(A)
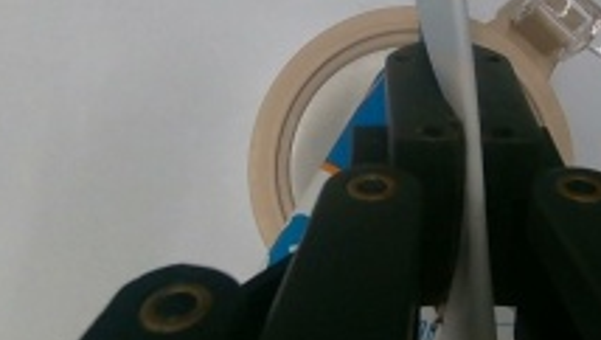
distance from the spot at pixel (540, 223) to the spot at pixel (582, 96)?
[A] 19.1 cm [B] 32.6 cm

A

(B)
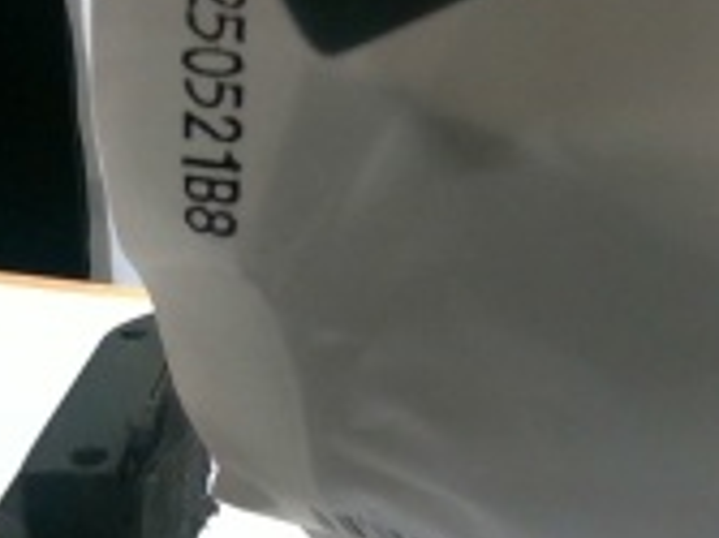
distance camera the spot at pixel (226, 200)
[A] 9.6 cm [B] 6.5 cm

B

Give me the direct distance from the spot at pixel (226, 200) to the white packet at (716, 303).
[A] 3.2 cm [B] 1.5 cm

A

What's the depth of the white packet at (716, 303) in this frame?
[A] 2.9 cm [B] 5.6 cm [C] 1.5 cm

B

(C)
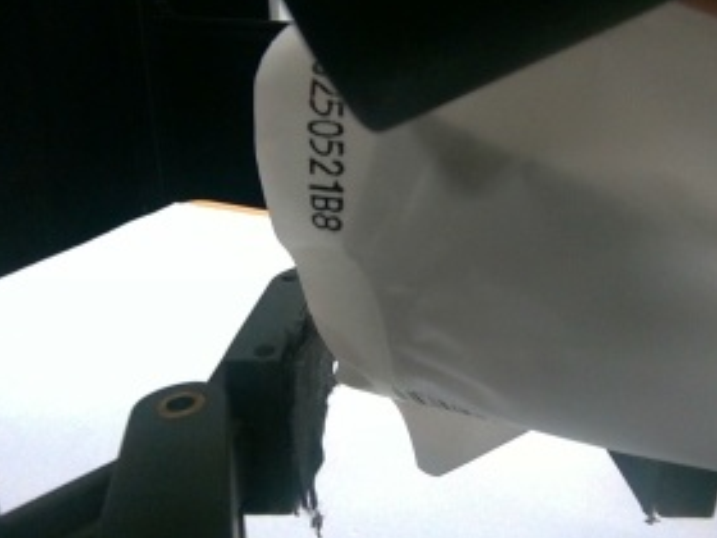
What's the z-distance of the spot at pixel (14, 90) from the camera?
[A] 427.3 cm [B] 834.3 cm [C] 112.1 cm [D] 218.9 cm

C

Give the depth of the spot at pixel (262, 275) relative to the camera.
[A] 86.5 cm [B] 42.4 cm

B

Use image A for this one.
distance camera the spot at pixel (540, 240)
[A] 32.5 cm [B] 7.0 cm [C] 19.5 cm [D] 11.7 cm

B

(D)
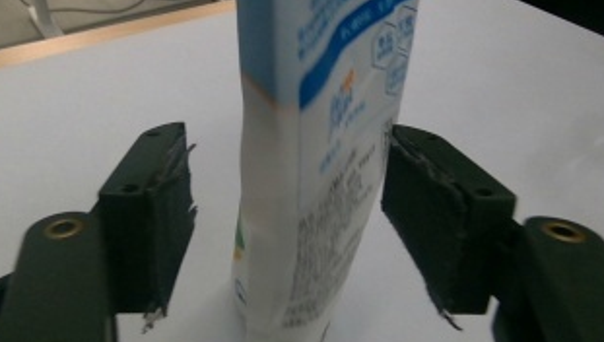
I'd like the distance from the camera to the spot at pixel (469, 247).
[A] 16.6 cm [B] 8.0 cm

B

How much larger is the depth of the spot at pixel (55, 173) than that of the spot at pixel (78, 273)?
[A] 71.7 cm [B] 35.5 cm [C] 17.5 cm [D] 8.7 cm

C

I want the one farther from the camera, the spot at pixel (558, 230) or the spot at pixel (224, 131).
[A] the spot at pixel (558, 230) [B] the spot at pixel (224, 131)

B

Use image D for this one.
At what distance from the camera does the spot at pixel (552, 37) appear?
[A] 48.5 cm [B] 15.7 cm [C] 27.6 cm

A

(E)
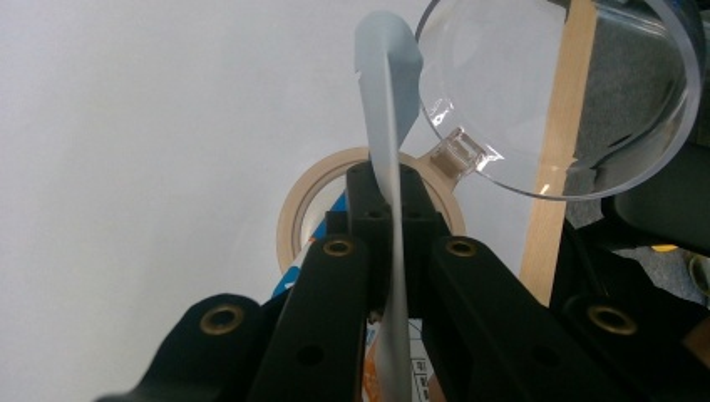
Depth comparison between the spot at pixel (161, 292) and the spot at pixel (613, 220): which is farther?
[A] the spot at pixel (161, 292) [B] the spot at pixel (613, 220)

B

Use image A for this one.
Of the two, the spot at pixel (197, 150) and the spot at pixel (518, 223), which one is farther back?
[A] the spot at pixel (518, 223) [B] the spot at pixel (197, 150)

B

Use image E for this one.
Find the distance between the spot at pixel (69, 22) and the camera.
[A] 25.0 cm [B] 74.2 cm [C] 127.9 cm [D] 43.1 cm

A

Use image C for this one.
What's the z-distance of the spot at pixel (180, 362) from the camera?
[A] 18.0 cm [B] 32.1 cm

B

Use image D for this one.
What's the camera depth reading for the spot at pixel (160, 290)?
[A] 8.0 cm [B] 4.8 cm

A

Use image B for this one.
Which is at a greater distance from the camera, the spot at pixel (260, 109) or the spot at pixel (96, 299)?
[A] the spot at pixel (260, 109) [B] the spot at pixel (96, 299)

B

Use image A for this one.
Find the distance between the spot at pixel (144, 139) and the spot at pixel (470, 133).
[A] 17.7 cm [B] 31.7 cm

A

